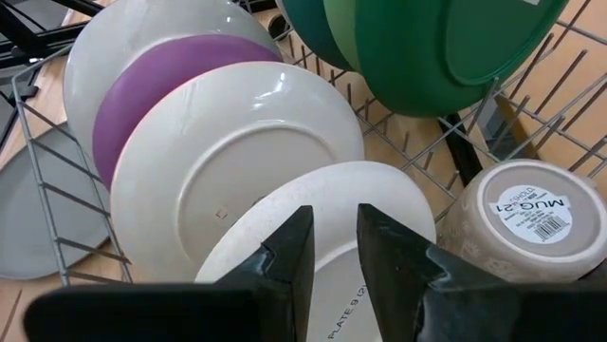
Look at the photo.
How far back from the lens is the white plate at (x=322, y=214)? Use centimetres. 16.9 centimetres
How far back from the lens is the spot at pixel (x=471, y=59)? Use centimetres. 25.6 centimetres
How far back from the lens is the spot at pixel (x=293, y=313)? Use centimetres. 6.9 centimetres
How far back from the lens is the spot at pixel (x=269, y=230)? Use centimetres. 16.0 centimetres
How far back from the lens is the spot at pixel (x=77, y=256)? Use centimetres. 41.1 centimetres
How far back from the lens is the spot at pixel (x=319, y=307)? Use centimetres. 18.9 centimetres
